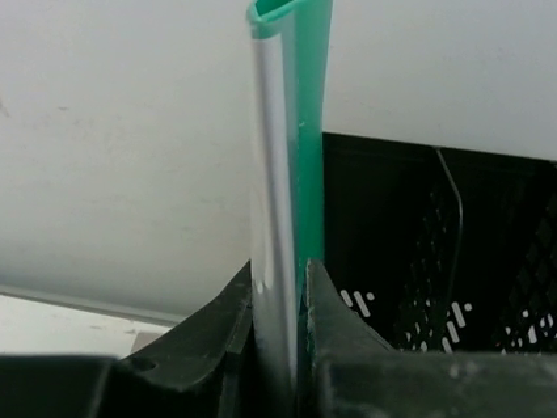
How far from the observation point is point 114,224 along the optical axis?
1.834ft

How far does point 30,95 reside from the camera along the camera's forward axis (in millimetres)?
500

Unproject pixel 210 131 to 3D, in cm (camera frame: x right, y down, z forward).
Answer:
(-6.4, -7.3, 48.8)

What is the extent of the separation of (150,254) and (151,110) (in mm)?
167

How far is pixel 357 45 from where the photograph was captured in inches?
16.83

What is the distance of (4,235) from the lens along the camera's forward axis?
23.15 inches

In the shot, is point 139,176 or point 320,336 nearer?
point 320,336

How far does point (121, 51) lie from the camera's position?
0.464 meters

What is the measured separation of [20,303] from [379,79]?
0.440 m

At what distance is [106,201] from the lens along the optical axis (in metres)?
0.545

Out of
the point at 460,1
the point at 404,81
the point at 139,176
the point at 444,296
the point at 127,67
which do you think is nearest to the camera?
the point at 444,296

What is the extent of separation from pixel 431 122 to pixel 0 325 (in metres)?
0.470

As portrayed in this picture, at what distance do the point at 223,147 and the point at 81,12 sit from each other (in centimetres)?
16.8

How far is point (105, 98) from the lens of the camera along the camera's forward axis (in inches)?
19.26

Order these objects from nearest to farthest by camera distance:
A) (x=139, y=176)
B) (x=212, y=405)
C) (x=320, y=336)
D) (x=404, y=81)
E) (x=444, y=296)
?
(x=212, y=405)
(x=320, y=336)
(x=444, y=296)
(x=404, y=81)
(x=139, y=176)

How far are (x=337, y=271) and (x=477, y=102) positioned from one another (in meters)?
0.192

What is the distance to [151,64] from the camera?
0.465 metres

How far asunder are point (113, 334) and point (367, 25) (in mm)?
387

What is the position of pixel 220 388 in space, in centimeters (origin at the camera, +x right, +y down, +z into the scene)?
(-0.8, 2.4, 6.8)

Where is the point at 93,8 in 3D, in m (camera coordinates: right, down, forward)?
(-0.160, -0.173, 0.449)

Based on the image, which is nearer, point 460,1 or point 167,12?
point 460,1

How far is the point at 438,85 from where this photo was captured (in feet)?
1.420

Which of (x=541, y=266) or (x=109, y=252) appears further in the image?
(x=109, y=252)
